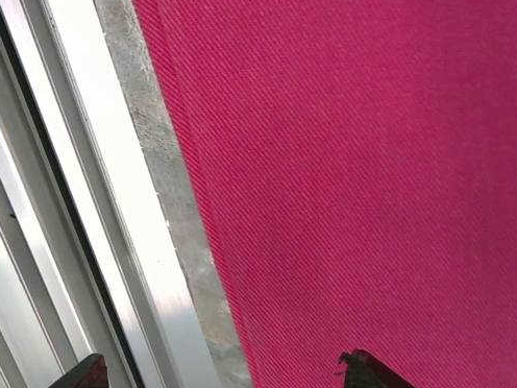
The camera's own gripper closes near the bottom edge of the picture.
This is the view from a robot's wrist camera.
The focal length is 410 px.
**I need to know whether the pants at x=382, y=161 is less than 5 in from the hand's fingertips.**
Yes

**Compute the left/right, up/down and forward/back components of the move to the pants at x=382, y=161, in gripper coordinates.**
Right by 2.1 in, then up by 1.2 in, then forward by 2.6 in

